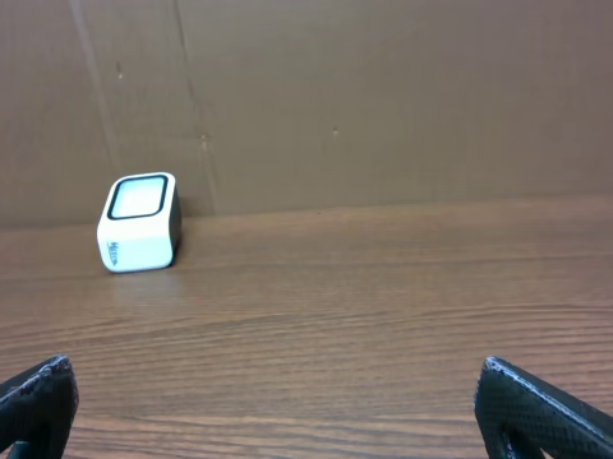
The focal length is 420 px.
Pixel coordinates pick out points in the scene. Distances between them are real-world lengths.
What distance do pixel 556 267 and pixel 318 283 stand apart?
0.250 meters

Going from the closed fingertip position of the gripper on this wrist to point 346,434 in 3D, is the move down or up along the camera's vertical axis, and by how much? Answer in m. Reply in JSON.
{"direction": "down", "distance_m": 0.107}

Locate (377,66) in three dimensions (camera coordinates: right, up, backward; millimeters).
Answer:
(91, 211, -544)

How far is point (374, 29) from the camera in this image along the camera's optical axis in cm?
52.5

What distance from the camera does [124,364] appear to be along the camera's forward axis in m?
0.361

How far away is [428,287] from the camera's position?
43.7 cm

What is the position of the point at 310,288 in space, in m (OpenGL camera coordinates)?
(0.004, -0.064, -0.448)

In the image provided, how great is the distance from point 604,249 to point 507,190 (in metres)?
0.160

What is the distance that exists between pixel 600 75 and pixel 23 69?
773 millimetres

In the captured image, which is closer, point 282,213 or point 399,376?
point 399,376

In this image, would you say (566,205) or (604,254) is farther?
(566,205)

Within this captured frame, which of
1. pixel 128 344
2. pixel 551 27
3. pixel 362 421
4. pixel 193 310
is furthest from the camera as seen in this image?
pixel 551 27

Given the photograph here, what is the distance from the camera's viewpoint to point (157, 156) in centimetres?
60.9

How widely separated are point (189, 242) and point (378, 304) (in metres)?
0.282

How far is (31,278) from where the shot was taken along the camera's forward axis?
1.670 ft

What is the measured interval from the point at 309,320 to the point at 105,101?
437mm

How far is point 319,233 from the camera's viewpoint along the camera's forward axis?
1.840ft

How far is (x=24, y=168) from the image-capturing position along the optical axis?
62.4cm

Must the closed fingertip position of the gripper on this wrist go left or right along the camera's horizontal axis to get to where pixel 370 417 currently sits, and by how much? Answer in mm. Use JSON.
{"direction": "right", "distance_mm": 53}

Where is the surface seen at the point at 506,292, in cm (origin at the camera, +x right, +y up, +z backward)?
(19.4, -6.2, -42.0)

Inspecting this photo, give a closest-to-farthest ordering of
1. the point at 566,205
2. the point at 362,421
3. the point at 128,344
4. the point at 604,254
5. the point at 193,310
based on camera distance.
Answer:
the point at 362,421 → the point at 128,344 → the point at 193,310 → the point at 604,254 → the point at 566,205

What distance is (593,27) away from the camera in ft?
1.703

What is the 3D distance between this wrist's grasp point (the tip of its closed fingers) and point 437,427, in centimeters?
24.0

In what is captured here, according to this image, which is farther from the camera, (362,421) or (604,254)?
(604,254)

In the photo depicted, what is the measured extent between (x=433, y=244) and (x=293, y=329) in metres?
0.220

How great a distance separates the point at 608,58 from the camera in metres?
0.534

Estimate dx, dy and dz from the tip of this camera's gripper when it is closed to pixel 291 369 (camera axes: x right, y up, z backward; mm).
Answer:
(-5, -82, -251)
